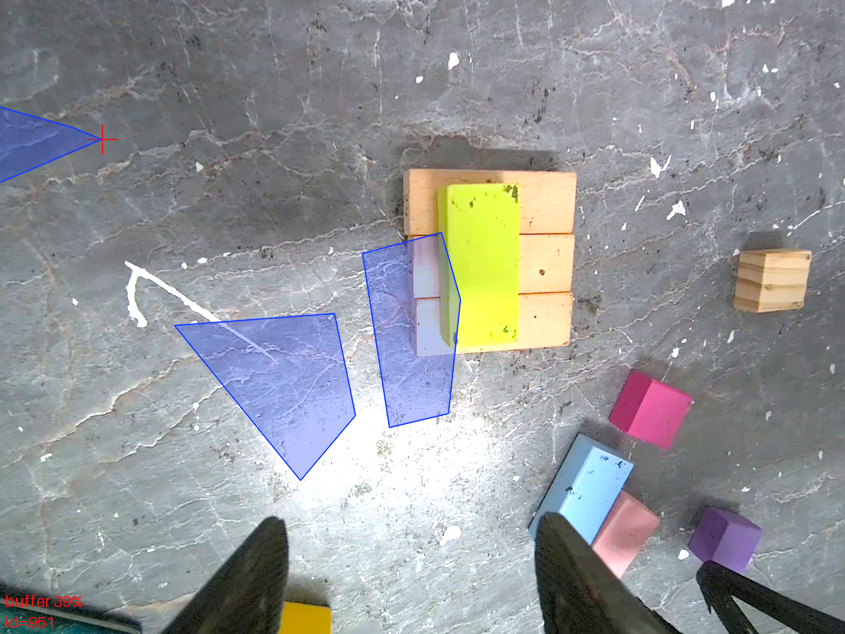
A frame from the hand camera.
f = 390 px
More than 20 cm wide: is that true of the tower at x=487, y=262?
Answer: no
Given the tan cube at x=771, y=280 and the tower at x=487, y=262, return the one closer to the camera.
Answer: the tower
